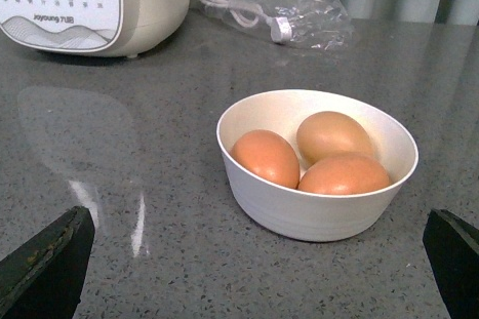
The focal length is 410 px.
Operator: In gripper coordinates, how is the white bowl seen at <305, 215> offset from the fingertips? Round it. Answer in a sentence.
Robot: It's 0.04 metres to the right, 0.08 metres down and 0.09 metres forward.
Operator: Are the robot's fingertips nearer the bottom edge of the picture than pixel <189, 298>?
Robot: No.
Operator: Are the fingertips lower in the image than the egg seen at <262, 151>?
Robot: Yes.
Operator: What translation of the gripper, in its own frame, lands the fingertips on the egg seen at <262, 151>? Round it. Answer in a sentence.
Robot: It's 0.02 metres to the right, 0.06 metres down and 0.13 metres forward.
